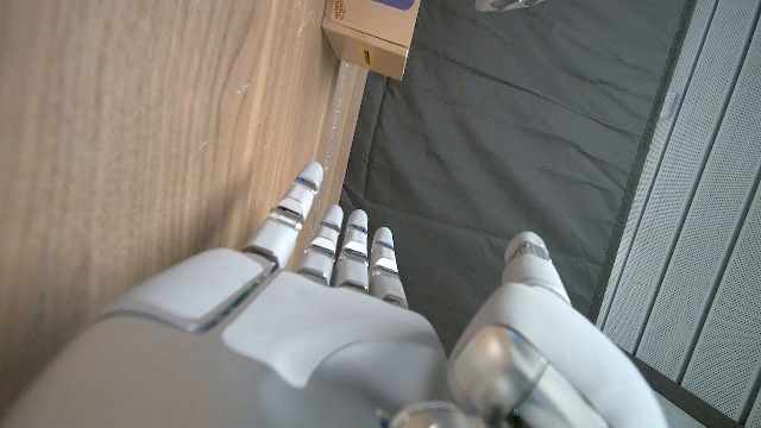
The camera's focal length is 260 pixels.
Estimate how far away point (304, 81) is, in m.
0.252
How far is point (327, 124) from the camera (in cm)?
37.3
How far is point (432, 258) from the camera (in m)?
0.734
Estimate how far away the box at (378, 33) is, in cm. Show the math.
Actual span ≈ 8.5 cm
Edge pixels: (324, 21), (410, 40)
Span in the image = √((410 - 324)² + (40 - 21)²) = 88 px
Depth = focal length · actual span / span in the image = 260 · 8.5 / 88 = 25.1 cm
